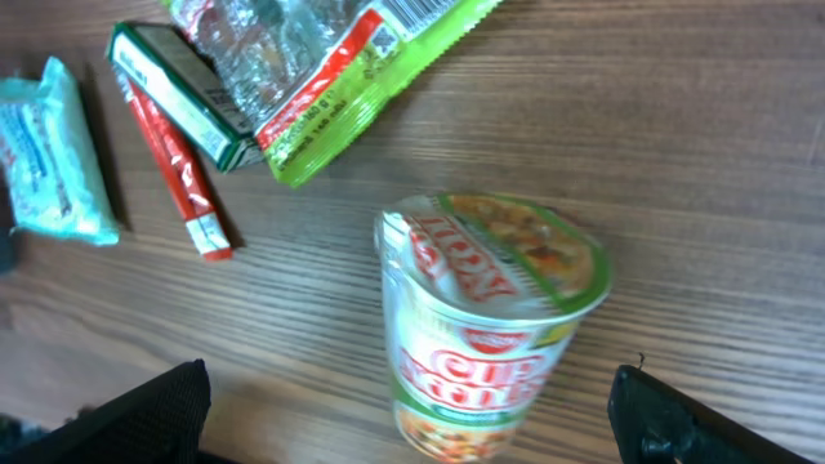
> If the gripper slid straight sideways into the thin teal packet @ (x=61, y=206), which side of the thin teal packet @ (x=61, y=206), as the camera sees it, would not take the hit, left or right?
left
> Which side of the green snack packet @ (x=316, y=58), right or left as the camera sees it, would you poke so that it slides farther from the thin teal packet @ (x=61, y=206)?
left
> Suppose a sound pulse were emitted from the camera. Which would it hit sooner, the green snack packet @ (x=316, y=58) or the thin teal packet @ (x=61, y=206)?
the green snack packet
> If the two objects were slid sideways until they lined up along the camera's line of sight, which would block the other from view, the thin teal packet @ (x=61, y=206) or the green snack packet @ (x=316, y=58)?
the green snack packet
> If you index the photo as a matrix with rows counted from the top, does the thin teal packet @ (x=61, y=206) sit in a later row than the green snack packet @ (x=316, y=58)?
yes
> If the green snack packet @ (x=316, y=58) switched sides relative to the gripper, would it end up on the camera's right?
yes
